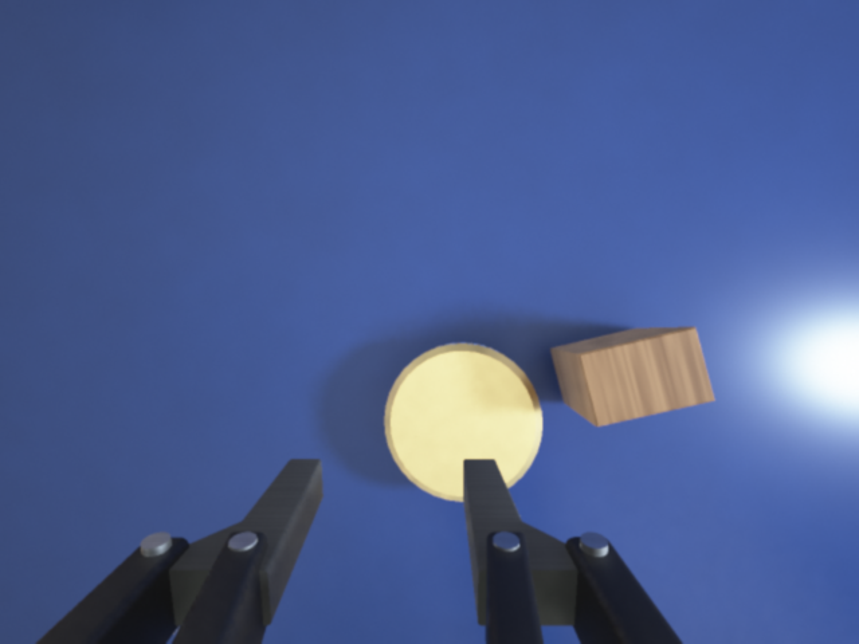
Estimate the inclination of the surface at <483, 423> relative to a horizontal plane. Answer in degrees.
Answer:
0 degrees
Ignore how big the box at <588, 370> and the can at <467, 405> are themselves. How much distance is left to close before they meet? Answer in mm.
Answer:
17 mm
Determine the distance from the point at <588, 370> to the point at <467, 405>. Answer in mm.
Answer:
70 mm
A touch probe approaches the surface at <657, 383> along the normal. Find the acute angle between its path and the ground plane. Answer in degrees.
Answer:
90 degrees
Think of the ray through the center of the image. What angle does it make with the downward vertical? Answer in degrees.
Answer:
5 degrees
